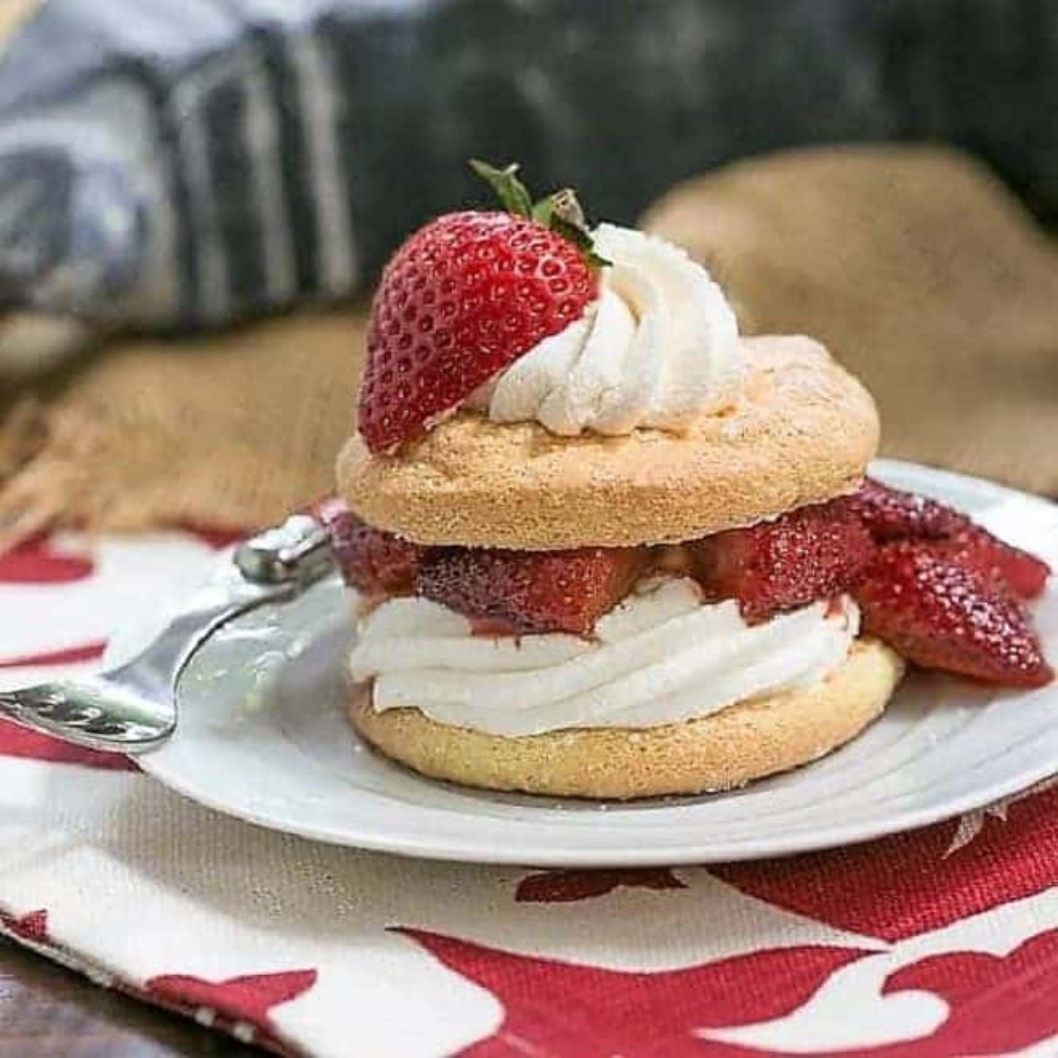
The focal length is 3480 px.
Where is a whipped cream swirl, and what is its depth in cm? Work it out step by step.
Position in the image: (600, 669)
Opposite edges: (355, 674), (850, 645)
Apparent span = √((850 - 355)² + (674 - 645)²) = 496 px
True span ≈ 7.0 cm
Distance from the camera = focal length · true span / apparent span = 3480 · 7.0 / 496 = 49.1 cm
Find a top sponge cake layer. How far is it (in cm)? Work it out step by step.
Position in the image: (632, 470)
Opposite edges: (353, 508), (877, 427)
Apparent span = √((877 - 353)² + (508 - 427)²) = 530 px
True span ≈ 7.4 cm
Distance from the camera = focal length · true span / apparent span = 3480 · 7.4 / 530 = 48.6 cm
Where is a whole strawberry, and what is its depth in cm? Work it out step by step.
Position in the image: (472, 306)
Opposite edges: (359, 428), (571, 194)
Apparent span = √((571 - 359)² + (428 - 194)²) = 316 px
True span ≈ 4.4 cm
Distance from the camera = focal length · true span / apparent span = 3480 · 4.4 / 316 = 48.5 cm
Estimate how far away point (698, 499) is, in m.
0.48
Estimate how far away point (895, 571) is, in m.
0.51
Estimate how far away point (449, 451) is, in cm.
48.6
